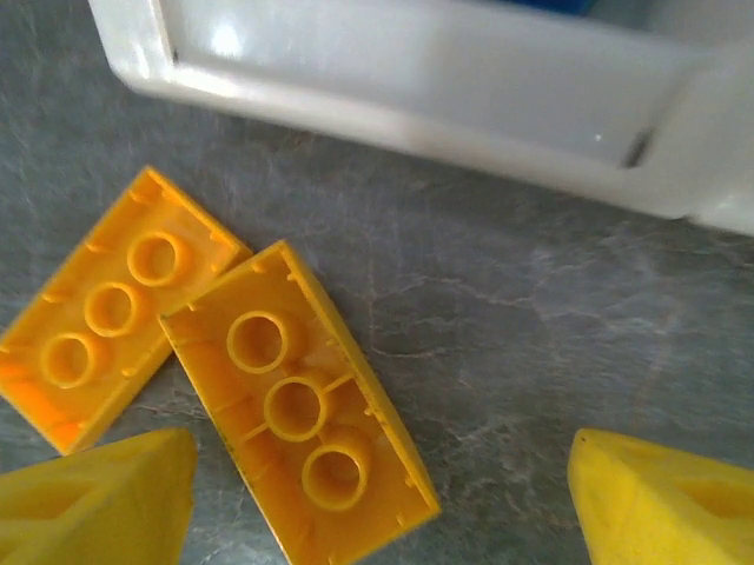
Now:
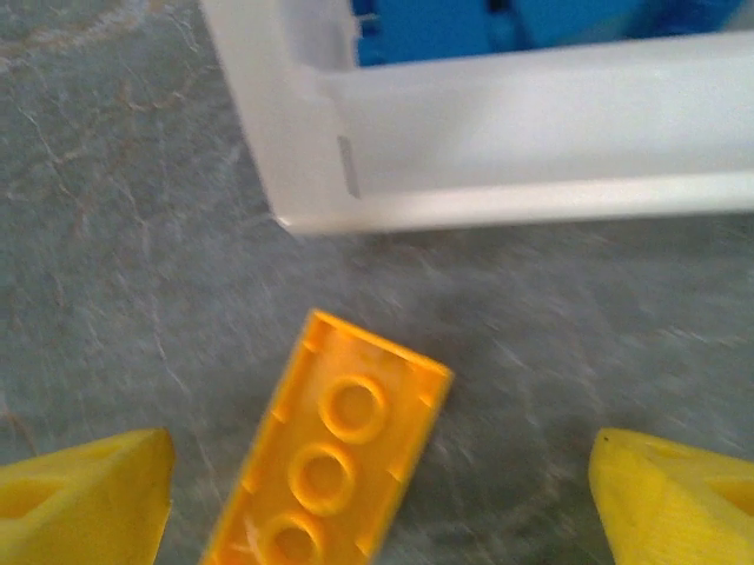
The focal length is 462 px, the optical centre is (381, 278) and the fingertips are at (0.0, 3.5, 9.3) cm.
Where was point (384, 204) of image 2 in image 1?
[199, 76]
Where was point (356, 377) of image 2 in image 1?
[169, 236]
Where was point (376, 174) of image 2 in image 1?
[193, 46]
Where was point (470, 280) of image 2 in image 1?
[303, 189]
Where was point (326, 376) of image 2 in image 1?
[147, 229]
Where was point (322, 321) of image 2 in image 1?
[151, 179]
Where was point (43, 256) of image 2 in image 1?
out of view
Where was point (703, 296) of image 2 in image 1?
[489, 258]
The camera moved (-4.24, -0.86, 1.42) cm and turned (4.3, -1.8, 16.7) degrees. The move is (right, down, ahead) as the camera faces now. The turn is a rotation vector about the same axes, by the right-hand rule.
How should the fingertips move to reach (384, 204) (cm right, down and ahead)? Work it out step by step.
Same point in image 1: (199, 76)
Lens distortion: small
With the camera's turn undone = (199, 76) rotated by (-4.3, 1.8, -16.7) degrees = (176, 174)
Disparity in x = 176 - 384 = -208 px
Pixels from centre = 176 - 381 = -205 px
Depth = (focal length * move right - pixels from centre * move ahead) / disparity = (462 * (-4.24) - (-205) * 1.42) / (-208) = (-1958.88 - (-291.1)) / (-208) = -1667.78 / (-208) = 8.0 cm
Right of the camera = (x - centre x) * depth / focal length = (384 - 381) * 8.0 / 462 = 0.1 cm
Down from the camera = (y - centre y) * depth / focal length = (204 - 278) * 8.0 / 462 = -1.3 cm
Offset = (right, down, depth) - fingertips = (0.1, -1.3, 8.0) - (0.0, 3.5, 9.3) = (0.1, -4.8, -1.3) cm
Between the fingers? no
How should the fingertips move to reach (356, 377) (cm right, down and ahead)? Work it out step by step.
Same point in image 1: (169, 236)
Lens distortion: small
With the camera's turn undone = (169, 236) rotated by (-4.3, 1.8, -16.7) degrees = (188, 330)
Disparity in x = 188 - 356 = -168 px
Pixels from centre = 188 - 381 = -193 px
Depth = (focal length * move right - pixels from centre * move ahead) / disparity = (462 * (-4.24) - (-193) * 1.42) / (-168) = (-1958.88 - (-274.06)) / (-168) = -1684.82 / (-168) = 10.0 cm
Right of the camera = (x - centre x) * depth / focal length = (356 - 381) * 10.0 / 462 = -0.5 cm
Down from the camera = (y - centre y) * depth / focal length = (377 - 278) * 10.0 / 462 = 2.1 cm
Offset = (right, down, depth) - fingertips = (-0.5, 2.1, 10.0) - (0.0, 3.5, 9.3) = (-0.5, -1.4, 0.7) cm
Between the fingers? maybe
